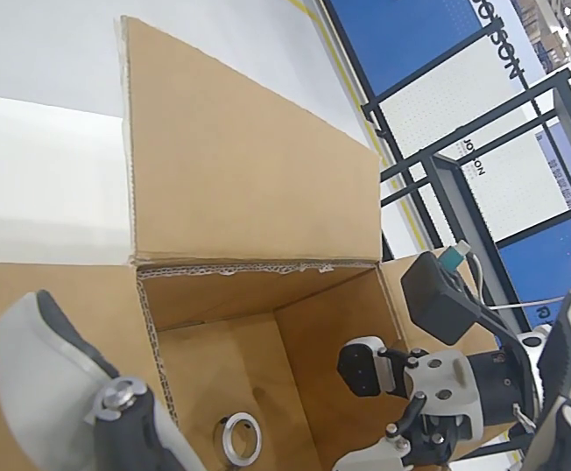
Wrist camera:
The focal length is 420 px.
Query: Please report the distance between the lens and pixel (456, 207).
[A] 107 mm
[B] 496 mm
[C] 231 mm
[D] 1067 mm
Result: [D] 1067 mm
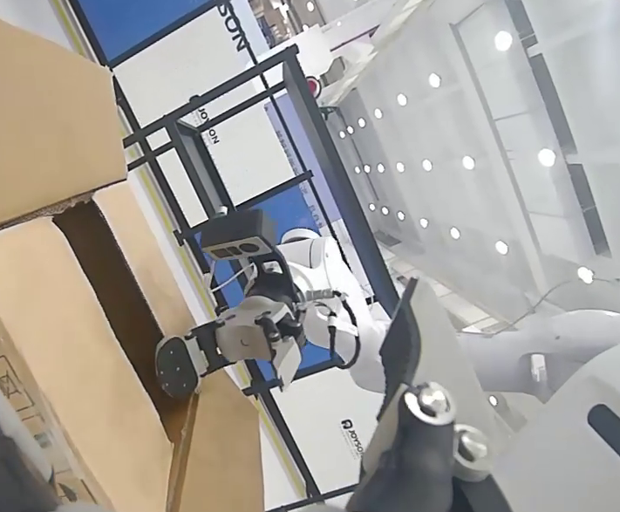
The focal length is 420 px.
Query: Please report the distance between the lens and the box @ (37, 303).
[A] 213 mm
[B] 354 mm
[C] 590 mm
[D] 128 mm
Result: [A] 213 mm
